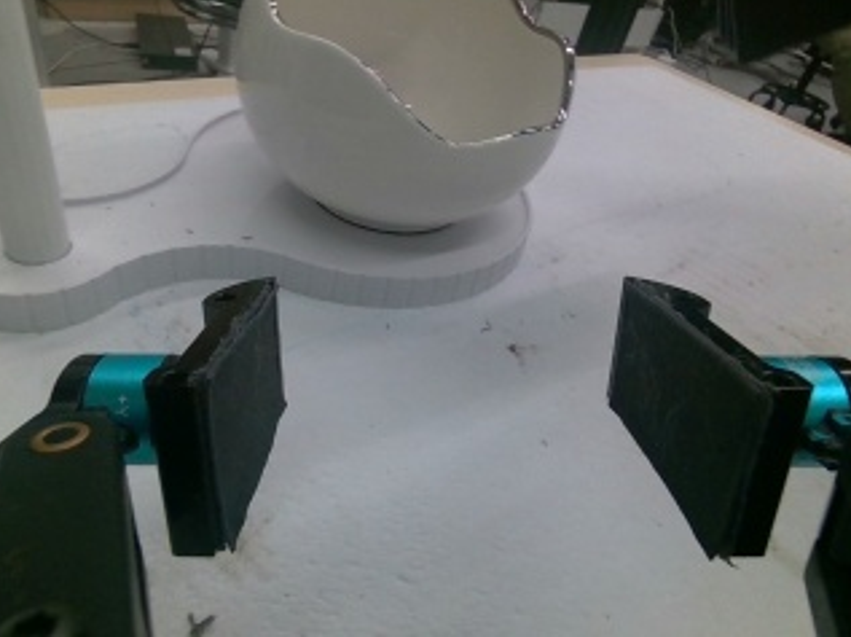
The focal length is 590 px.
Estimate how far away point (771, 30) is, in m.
0.21
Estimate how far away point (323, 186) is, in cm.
22.3
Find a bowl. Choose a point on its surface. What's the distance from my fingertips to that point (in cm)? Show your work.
Where the fingertips would meet: at (447, 353), depth ≈ 11.4 cm
Bowl: at (361, 138), depth ≈ 19.7 cm
Forward = object depth - fingertip depth = 19.7 - 11.4 = 8.3 cm
Right of the fingertips ≈ -2.2 cm
Down from the fingertips ≈ -6.7 cm
Total distance = √(forward² + right² + down²) = √(8.3² + (-2.2)² + (-6.7)²) = 10.9 cm
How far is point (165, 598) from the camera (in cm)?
13.7
